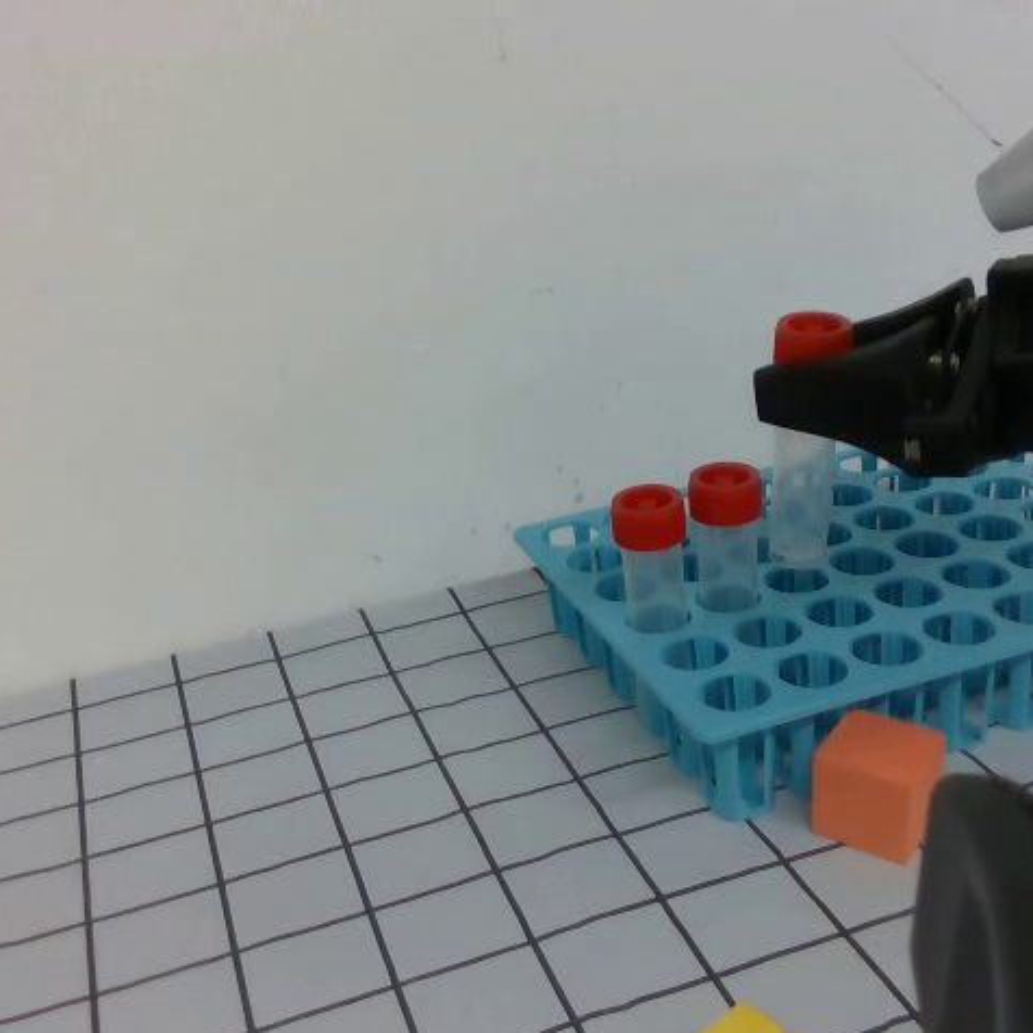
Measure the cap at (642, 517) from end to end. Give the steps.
Real size ≈ 2.8 cm
Edges: (613, 517), (684, 517)
Apparent size = 684 − 613 = 71 px
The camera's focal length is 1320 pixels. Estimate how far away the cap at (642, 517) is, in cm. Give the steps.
Depth = focal length × real size ÷ apparent size = 1320 × 2.8 ÷ 71 = 52.1 cm
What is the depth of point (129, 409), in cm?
61.3
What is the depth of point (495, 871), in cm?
48.5
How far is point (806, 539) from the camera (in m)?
0.554
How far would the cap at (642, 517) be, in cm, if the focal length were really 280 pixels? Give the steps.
Depth = focal length × real size ÷ apparent size = 280 × 2.8 ÷ 71 = 11.0 cm
